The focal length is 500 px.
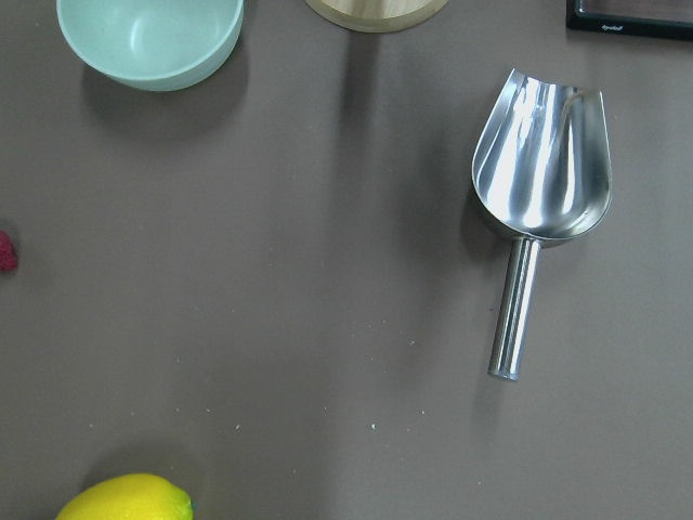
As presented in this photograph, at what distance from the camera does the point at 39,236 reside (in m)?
0.385

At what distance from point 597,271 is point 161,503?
1.116 ft

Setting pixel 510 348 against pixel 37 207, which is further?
pixel 37 207

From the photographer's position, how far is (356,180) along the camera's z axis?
389mm

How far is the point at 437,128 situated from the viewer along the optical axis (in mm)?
394

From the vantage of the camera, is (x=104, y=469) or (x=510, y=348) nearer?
(x=510, y=348)

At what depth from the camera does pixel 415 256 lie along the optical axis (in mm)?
378

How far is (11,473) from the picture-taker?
357 millimetres

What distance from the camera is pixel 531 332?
1.205 ft

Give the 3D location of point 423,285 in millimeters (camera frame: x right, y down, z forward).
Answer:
(57, 20, 374)

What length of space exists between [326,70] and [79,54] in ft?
0.587

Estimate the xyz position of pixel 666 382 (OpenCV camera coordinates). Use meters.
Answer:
(0.230, 0.090, 0.360)

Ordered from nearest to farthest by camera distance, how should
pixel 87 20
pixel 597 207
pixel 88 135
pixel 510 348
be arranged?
pixel 510 348 → pixel 597 207 → pixel 87 20 → pixel 88 135

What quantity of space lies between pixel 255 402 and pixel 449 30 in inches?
12.98

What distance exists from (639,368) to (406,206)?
0.206 metres

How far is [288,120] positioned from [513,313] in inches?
8.84

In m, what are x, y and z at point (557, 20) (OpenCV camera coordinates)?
(0.171, -0.195, 0.408)

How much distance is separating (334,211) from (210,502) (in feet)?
0.744

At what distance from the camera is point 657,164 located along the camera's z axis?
0.386 meters

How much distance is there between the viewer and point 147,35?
0.404 metres

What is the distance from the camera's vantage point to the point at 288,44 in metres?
0.408

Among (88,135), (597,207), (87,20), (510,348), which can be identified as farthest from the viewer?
(88,135)
